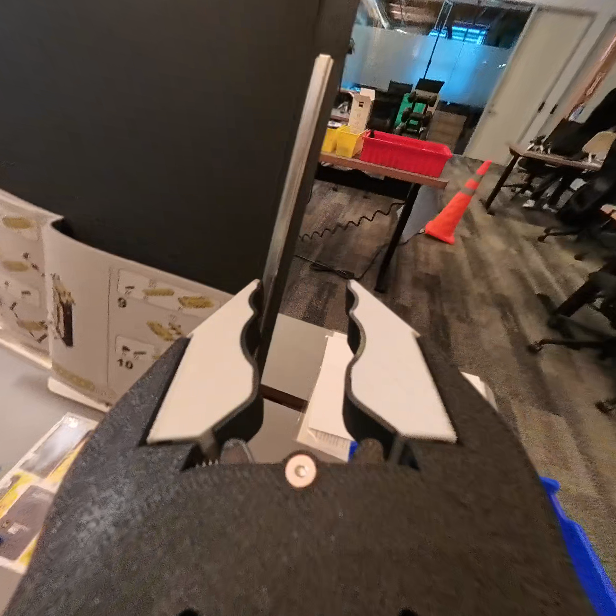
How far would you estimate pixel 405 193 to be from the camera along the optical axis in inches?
53.64

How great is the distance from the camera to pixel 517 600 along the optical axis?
3.8cm

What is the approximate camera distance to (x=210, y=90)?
154 mm

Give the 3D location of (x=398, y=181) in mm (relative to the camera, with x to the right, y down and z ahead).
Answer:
(469, -653, 1336)

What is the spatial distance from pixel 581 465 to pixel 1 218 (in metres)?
1.834

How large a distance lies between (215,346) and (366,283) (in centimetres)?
185.6

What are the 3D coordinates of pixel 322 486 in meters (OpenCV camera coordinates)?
(0.003, 0.035, 0.050)

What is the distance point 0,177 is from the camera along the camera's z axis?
19.2 centimetres

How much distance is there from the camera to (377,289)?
180.4 centimetres

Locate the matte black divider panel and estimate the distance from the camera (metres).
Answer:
(150, 116), 0.163 metres

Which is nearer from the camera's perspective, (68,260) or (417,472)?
(417,472)

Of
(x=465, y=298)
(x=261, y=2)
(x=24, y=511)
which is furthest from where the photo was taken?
(x=465, y=298)

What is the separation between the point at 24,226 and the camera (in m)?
0.198

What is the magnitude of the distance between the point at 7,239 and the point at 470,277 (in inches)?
98.43

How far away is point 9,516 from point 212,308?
32.2cm

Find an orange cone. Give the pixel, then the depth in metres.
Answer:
[457,206], 2.366 metres

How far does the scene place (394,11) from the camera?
4419 mm

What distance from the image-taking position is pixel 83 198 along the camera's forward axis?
18.5 centimetres

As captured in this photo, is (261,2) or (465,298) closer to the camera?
(261,2)
